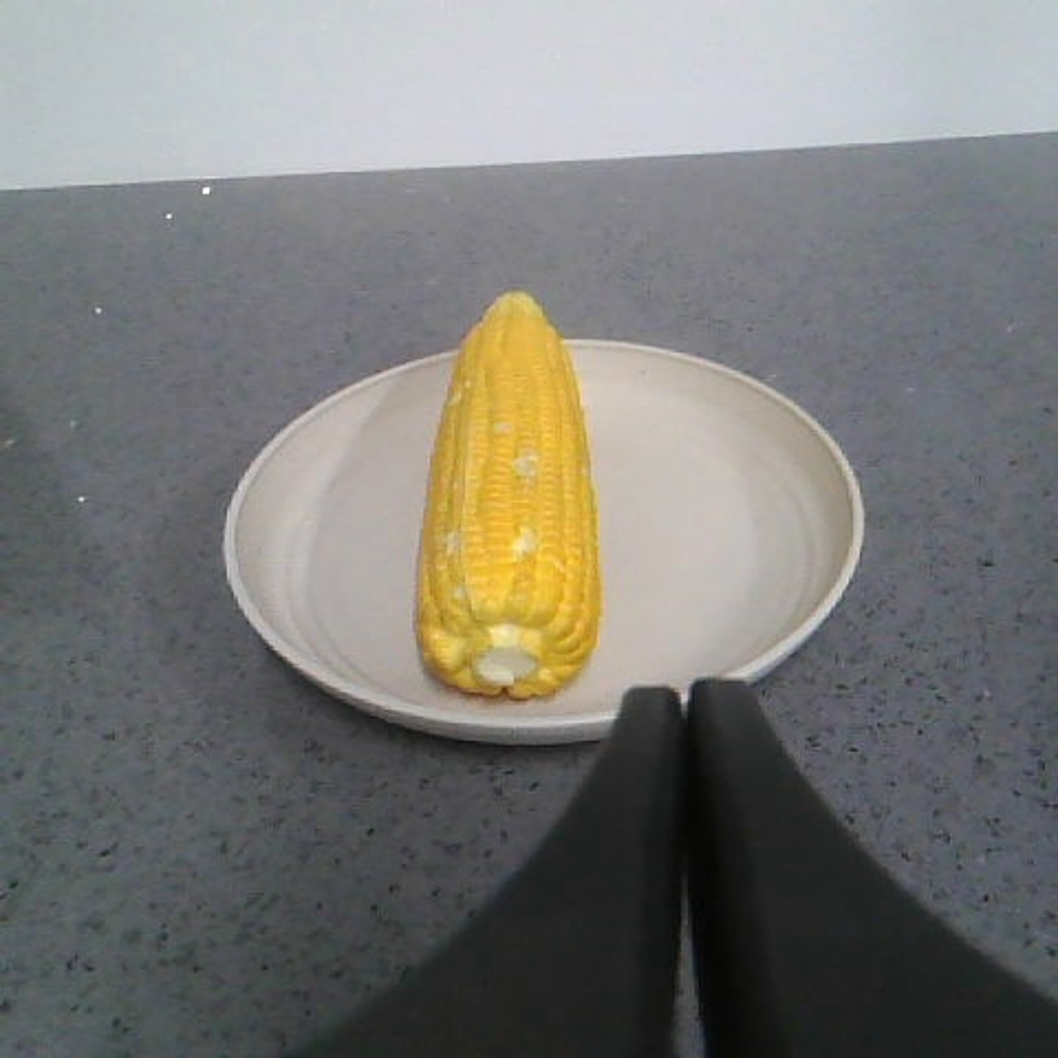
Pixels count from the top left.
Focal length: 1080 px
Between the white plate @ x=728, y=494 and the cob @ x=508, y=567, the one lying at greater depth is the white plate.
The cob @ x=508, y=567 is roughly 4.8 cm across.
